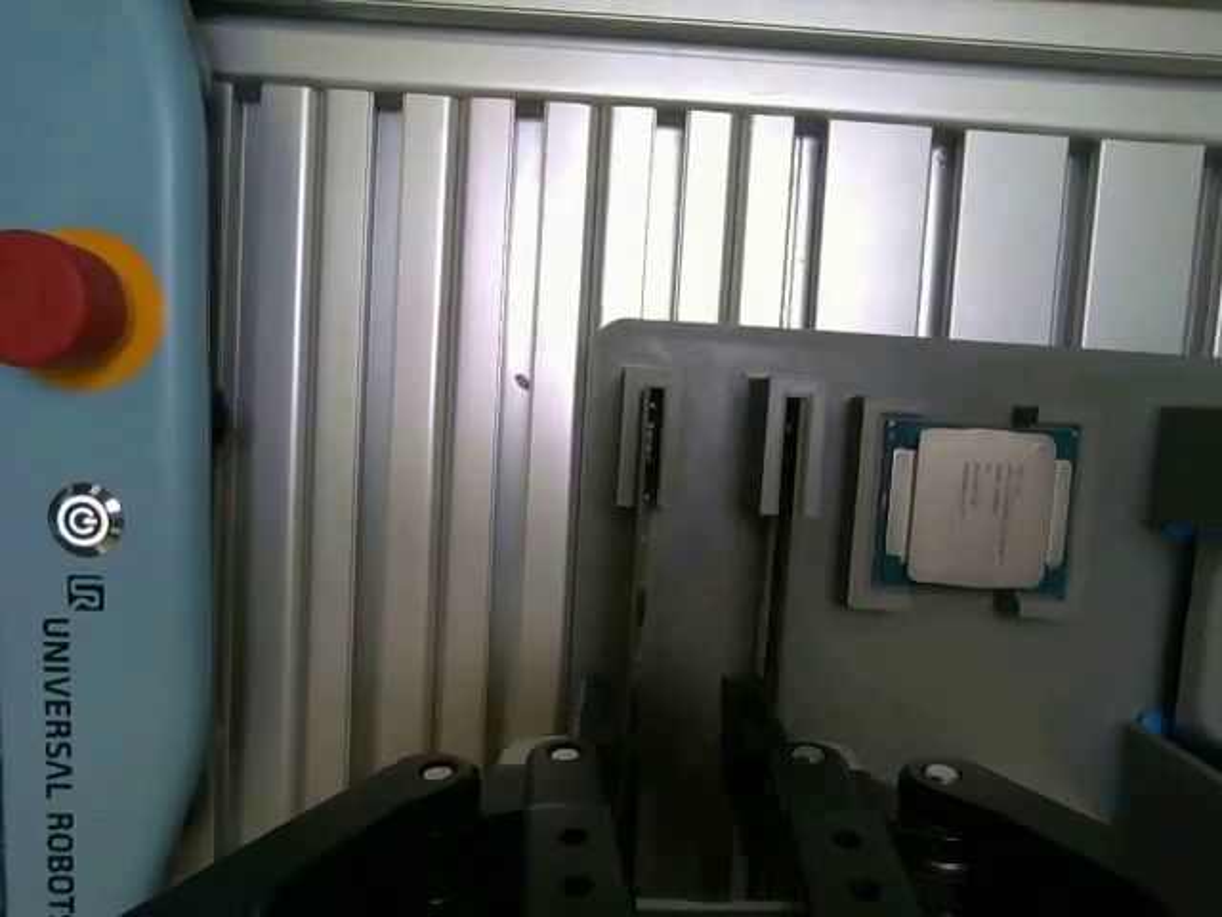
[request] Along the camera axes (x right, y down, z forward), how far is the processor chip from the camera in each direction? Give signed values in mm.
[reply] (97, 9, 199)
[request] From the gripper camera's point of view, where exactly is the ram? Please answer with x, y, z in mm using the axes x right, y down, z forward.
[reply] (44, 29, 202)
